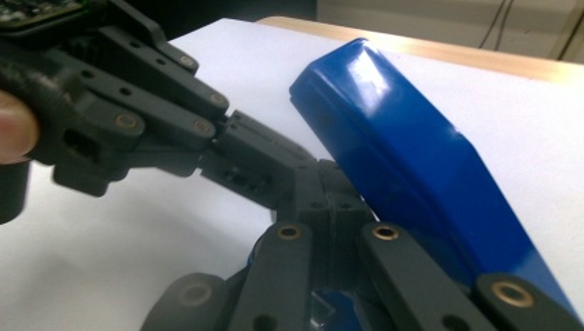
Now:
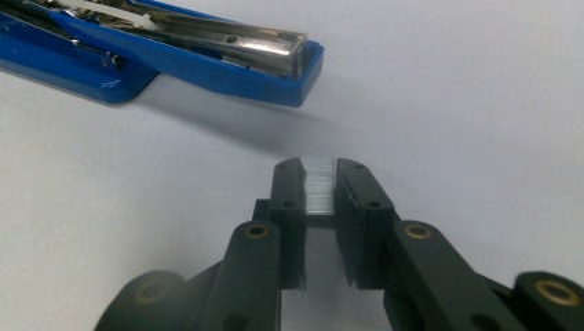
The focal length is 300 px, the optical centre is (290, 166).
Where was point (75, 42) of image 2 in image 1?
out of view
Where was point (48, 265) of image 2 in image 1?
out of view
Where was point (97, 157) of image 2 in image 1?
out of view
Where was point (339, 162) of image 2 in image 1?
moved
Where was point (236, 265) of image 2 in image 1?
on the gripper
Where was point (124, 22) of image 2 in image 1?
out of view
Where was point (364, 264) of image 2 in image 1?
on the gripper
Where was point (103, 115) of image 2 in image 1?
out of view
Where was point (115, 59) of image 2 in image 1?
out of view
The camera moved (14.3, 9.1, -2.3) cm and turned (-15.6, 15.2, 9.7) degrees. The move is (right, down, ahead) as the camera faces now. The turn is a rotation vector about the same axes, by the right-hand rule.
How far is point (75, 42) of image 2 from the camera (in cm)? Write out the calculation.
Same point in image 1: out of view, so can't triangulate
Depth ~ 13.3 cm
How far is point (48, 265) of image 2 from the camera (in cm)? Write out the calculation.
Same point in image 1: out of view, so can't triangulate
Depth ~ 10.1 cm
